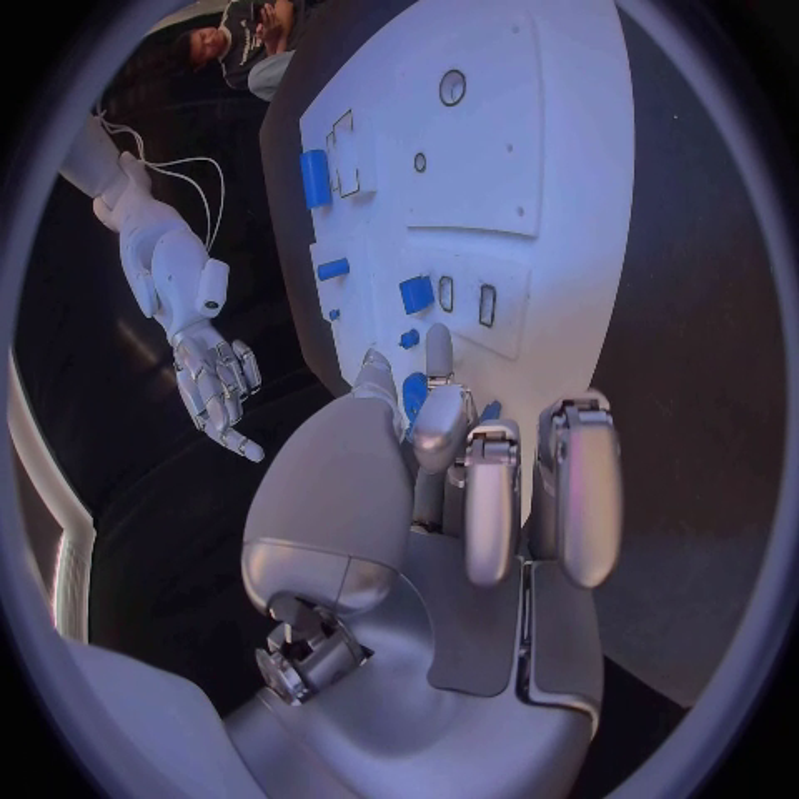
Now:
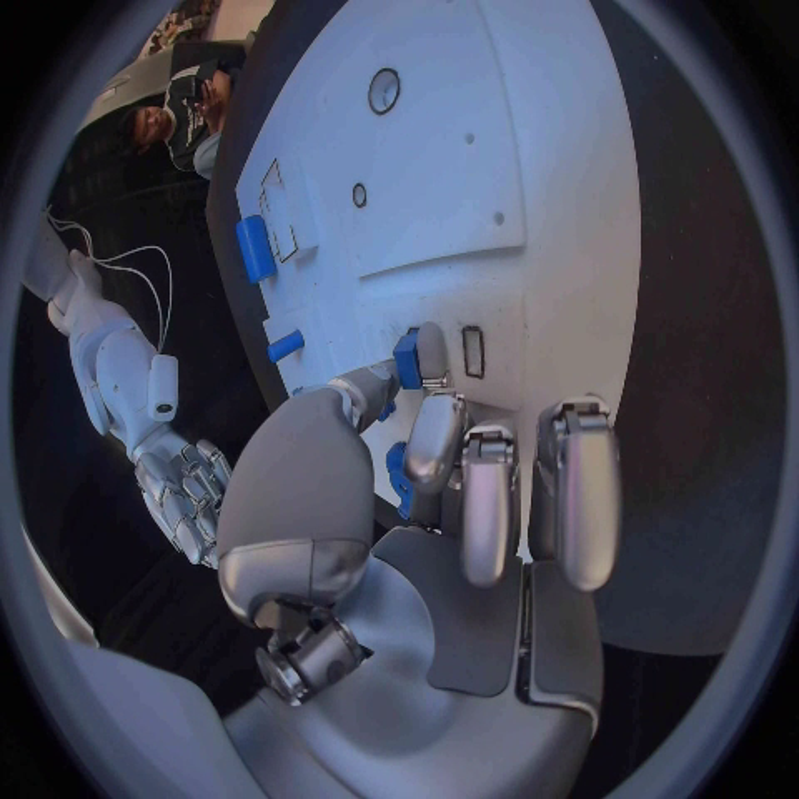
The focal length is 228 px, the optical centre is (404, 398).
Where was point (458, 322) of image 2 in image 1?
[479, 279]
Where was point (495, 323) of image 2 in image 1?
[506, 287]
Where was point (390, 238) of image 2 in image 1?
[438, 203]
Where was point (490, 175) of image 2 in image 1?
[519, 179]
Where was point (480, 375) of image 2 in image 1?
[489, 324]
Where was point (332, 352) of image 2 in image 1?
[372, 282]
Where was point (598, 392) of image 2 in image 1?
[577, 363]
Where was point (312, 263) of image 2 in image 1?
[367, 204]
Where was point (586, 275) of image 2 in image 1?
[579, 270]
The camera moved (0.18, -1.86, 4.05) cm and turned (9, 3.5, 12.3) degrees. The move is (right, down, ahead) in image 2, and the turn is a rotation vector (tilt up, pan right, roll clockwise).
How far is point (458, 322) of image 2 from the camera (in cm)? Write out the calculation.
Match in image 1: (479, 279)
Lens distortion: too large to triangulate
Depth ≈ 12.1 cm
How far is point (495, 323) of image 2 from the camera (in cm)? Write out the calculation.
Match in image 1: (506, 287)
Lens distortion: too large to triangulate
Depth ≈ 10.9 cm
